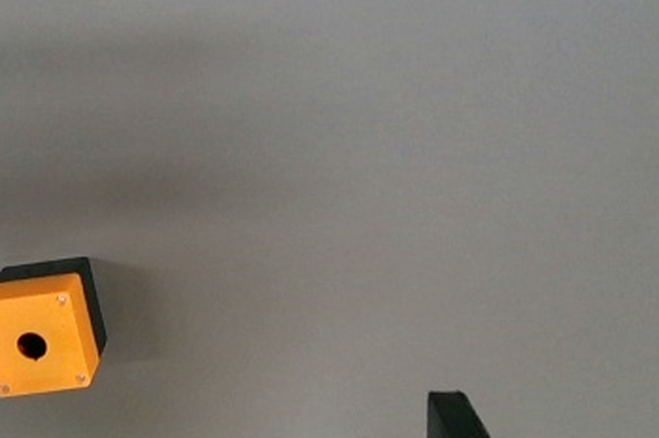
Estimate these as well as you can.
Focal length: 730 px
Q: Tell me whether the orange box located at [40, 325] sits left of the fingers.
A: yep
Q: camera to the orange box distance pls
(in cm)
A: 51.8 cm
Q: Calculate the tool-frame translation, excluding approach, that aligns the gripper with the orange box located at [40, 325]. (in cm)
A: left 14.3 cm, down 11.4 cm
